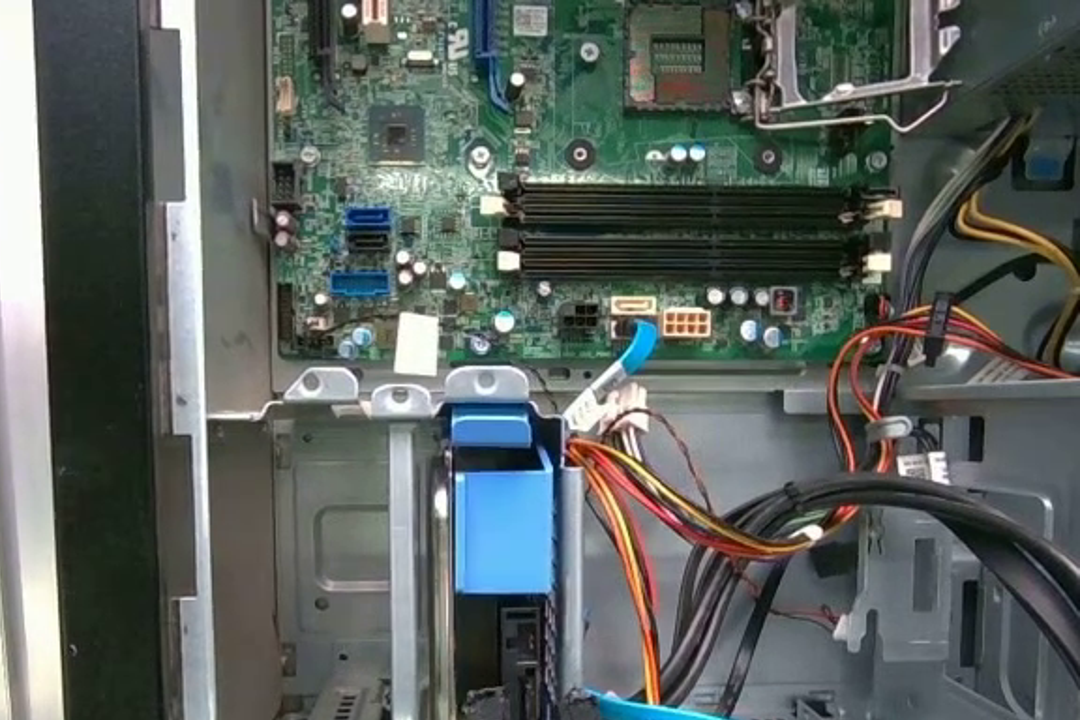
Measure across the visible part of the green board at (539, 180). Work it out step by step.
Real span ≈ 23.3 cm
Edge pixels: (295, 180), (885, 180)
Span in the image = 885 - 295 = 590 px
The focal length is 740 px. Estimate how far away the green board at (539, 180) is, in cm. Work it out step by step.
Depth = focal length · real span / span in the image = 740 · 23.3 / 590 = 29.2 cm
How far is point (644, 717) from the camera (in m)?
0.208
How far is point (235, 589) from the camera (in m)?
0.239
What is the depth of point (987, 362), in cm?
28.7
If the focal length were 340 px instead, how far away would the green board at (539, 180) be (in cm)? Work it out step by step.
Depth = focal length · real span / span in the image = 340 · 23.3 / 590 = 13.4 cm
